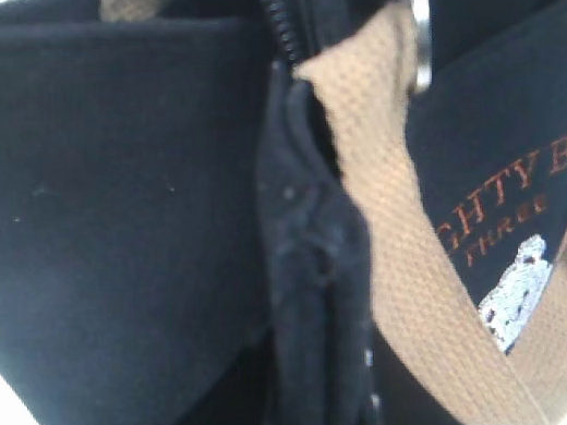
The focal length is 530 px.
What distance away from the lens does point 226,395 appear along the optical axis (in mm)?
81

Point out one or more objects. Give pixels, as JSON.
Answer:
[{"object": "zipper teeth", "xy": [274, 9]}]

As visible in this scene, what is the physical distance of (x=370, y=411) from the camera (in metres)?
0.077

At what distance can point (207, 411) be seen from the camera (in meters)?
0.077

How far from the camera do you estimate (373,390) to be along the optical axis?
8.2cm

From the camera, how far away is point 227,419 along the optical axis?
75 millimetres

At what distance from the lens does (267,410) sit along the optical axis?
0.077 m
